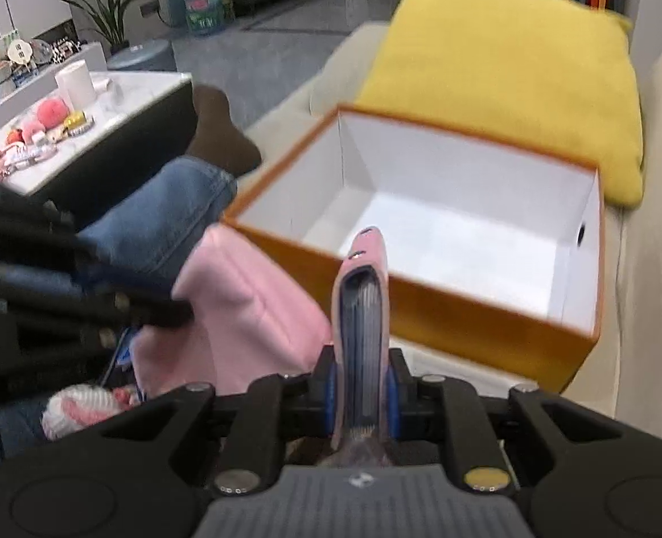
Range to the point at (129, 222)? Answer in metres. 0.394 metres
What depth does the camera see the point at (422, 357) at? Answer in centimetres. 29.1 centimetres
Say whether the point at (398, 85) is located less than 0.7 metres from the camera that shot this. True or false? true
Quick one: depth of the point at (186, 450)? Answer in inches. 2.6 inches
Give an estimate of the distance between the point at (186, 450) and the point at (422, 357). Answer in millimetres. 244 millimetres
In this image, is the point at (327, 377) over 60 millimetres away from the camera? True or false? true
